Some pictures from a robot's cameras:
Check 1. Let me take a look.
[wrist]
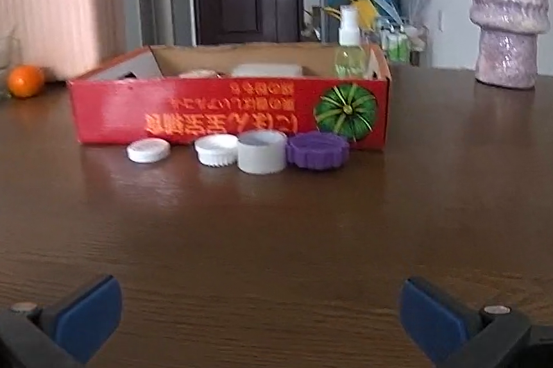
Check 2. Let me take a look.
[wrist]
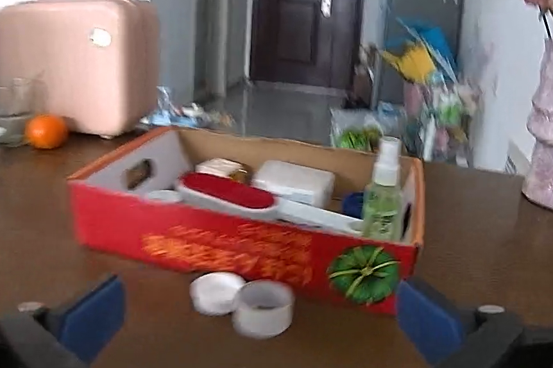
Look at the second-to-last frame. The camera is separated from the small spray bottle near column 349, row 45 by 47 cm.
